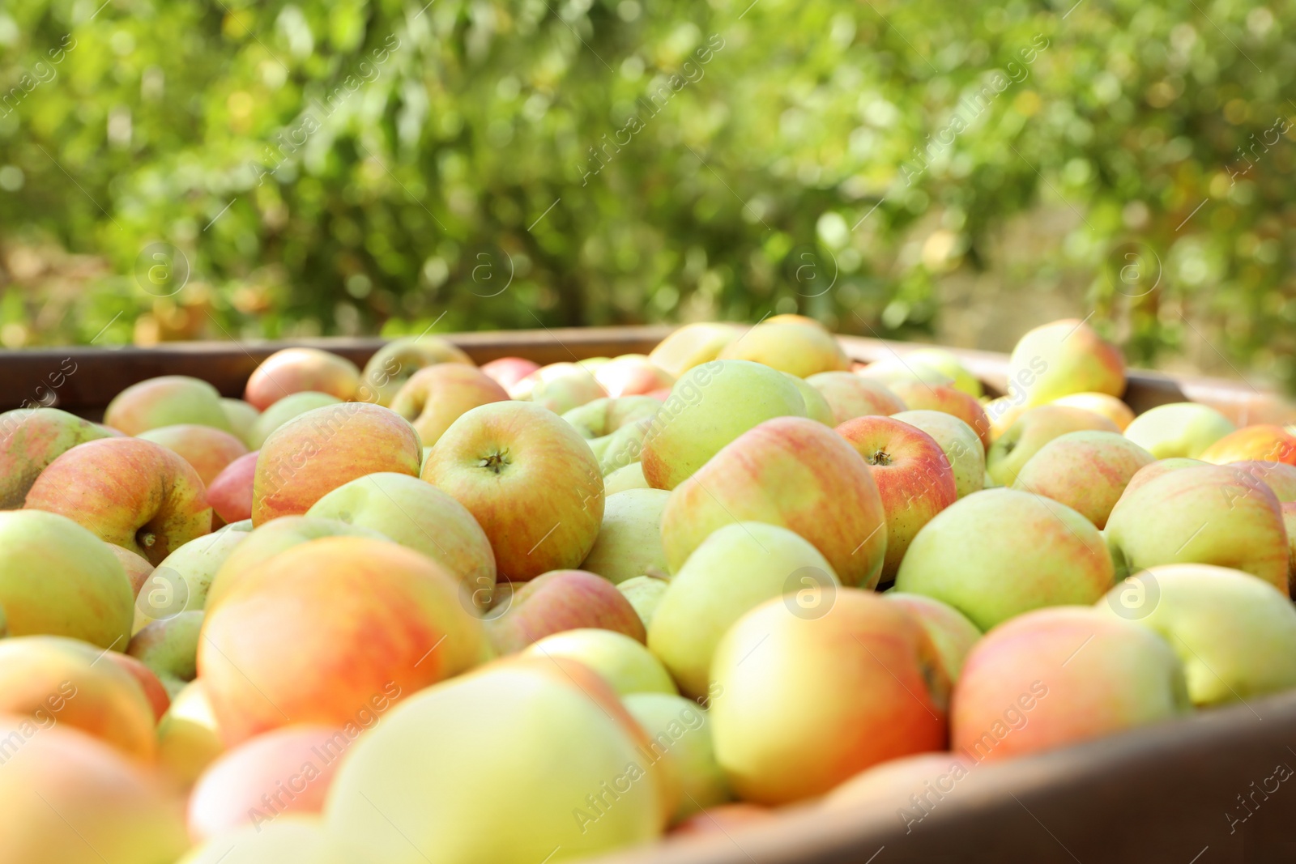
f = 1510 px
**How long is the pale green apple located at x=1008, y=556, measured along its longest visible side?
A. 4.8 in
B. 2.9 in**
B. 2.9 in

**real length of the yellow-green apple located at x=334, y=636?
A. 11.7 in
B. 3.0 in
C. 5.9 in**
B. 3.0 in

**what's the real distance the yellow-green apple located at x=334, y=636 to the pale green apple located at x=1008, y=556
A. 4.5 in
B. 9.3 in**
B. 9.3 in

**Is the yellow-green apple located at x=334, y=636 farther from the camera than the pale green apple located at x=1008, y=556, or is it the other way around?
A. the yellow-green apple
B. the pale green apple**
B. the pale green apple

